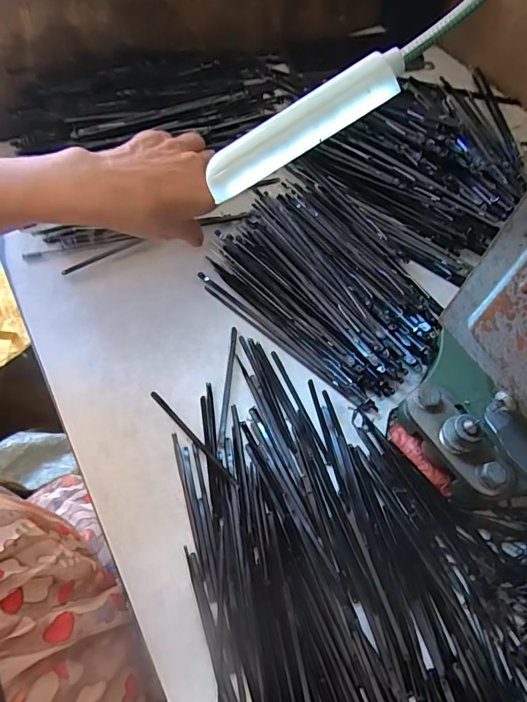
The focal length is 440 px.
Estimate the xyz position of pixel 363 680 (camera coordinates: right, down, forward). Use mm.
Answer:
(57, 189, 250)

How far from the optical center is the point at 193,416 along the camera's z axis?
12.82 inches

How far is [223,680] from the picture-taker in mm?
250

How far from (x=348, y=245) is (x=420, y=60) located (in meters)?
0.33

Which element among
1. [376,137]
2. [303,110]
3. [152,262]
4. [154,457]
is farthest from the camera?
[376,137]

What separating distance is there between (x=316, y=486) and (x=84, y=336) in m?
0.22

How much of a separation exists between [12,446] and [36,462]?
0.115 feet

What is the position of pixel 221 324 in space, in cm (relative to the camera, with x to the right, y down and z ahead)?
(-3.5, -2.3, 36.6)

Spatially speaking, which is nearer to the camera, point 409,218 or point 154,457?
point 154,457

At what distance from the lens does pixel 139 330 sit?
364 millimetres

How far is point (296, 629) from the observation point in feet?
0.85

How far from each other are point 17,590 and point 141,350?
0.613ft

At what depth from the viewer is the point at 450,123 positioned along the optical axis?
0.46 m

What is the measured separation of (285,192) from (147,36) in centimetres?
27.9

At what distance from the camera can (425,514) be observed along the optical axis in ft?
0.97

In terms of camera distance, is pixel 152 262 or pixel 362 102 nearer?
pixel 362 102

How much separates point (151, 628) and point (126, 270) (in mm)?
280

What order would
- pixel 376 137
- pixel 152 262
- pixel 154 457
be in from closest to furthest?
pixel 154 457
pixel 152 262
pixel 376 137

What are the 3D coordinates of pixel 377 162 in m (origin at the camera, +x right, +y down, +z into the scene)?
(0.114, -0.188, 0.434)

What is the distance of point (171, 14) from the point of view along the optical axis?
0.51m

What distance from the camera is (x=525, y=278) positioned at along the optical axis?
0.467 feet

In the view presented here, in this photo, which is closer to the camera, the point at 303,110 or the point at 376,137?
the point at 303,110

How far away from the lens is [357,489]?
301mm
